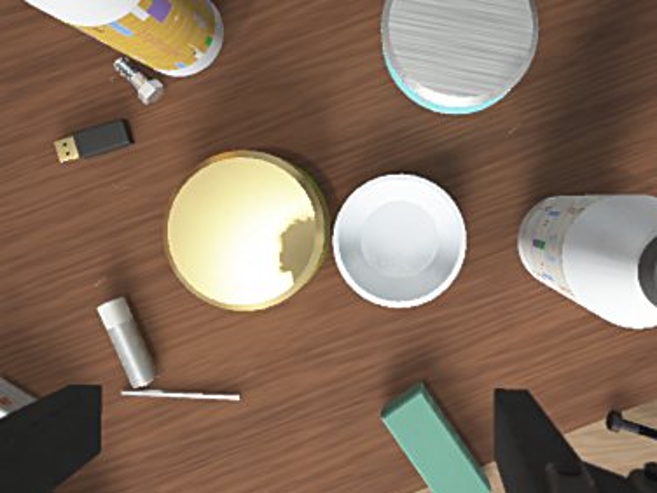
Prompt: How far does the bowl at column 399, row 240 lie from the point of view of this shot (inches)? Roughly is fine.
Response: Somewhere near 13in.

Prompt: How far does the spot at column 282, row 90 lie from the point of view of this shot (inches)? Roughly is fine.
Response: Somewhere near 13in.

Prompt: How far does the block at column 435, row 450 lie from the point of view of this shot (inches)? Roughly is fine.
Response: Somewhere near 13in.

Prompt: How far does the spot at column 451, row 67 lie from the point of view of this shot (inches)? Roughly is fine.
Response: Somewhere near 11in.

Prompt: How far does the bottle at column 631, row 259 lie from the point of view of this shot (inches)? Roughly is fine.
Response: Somewhere near 8in.

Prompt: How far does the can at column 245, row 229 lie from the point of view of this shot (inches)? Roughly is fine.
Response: Somewhere near 12in.

